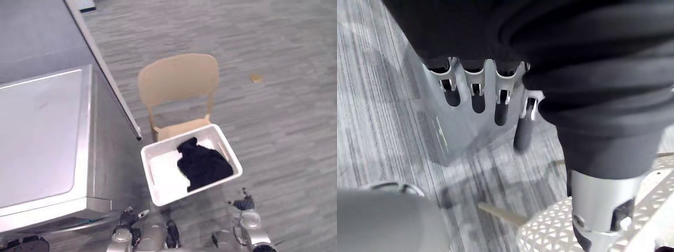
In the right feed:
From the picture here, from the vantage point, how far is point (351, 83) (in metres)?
0.507

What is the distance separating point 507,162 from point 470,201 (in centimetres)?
18.9

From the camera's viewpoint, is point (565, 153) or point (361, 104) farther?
point (361, 104)

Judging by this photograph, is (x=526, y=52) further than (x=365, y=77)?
No

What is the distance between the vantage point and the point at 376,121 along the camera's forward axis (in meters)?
0.504

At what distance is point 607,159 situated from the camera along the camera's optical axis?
0.058 meters

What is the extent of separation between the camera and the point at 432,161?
0.530 m

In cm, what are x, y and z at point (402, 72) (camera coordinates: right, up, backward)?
(-38.6, 21.2, -57.6)

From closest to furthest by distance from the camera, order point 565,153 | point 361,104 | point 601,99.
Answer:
point 601,99, point 565,153, point 361,104

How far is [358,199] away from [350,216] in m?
0.016

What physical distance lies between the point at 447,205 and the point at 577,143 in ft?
1.809

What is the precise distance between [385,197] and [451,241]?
0.514m

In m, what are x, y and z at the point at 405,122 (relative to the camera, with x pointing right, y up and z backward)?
(-0.347, 0.029, -0.533)

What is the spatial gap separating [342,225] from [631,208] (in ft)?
0.387

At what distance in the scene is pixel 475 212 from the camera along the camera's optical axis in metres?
0.533

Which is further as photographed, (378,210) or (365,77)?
(365,77)

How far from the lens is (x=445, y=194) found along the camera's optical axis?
0.516 meters

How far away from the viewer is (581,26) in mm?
45

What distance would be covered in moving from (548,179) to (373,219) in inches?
26.13

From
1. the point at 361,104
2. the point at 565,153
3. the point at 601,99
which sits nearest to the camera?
the point at 601,99

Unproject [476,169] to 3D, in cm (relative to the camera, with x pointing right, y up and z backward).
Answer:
(-11.8, -13.8, -57.4)

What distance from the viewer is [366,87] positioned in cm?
52.0

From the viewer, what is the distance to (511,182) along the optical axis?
2.000 feet
